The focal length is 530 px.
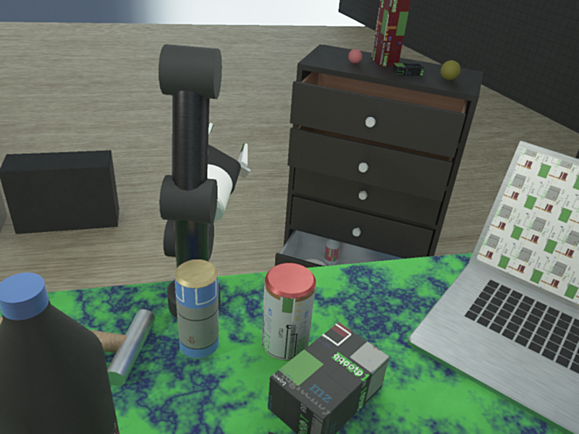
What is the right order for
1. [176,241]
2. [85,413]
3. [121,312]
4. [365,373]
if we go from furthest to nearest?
[121,312] > [176,241] > [365,373] > [85,413]

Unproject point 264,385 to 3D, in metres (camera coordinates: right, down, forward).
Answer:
(-0.032, 0.217, 0.678)

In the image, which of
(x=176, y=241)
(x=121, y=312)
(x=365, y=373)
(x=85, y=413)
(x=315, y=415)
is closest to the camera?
(x=85, y=413)

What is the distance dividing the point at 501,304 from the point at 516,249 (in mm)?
101

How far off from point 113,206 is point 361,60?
1094mm

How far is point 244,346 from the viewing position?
0.730m

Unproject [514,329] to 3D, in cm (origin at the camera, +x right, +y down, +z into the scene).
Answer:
(33.0, 16.5, 77.5)

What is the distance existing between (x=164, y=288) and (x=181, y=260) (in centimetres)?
12.1

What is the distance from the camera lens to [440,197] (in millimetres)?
1554

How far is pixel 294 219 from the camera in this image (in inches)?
74.50

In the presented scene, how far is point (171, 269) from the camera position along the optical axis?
1.930 meters

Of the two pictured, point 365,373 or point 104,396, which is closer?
point 104,396

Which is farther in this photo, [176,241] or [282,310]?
[176,241]

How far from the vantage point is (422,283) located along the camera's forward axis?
0.866 meters

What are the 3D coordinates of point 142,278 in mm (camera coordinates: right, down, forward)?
(-526, 218, 1880)

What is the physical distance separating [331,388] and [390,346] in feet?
0.558

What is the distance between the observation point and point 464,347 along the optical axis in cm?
74.0

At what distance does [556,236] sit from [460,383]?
11.71 inches

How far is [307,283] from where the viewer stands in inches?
26.14

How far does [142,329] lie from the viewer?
2.338 ft

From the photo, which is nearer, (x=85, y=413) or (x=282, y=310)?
(x=85, y=413)

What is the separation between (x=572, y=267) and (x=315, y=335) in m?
0.418

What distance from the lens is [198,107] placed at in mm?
623
